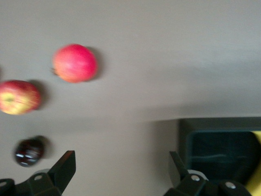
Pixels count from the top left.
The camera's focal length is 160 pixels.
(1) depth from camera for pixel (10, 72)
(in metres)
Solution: 0.358
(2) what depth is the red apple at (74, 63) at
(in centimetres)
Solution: 28.3
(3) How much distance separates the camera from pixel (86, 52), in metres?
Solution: 0.293
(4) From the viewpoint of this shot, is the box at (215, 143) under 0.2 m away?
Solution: no
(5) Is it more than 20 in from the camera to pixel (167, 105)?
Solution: no
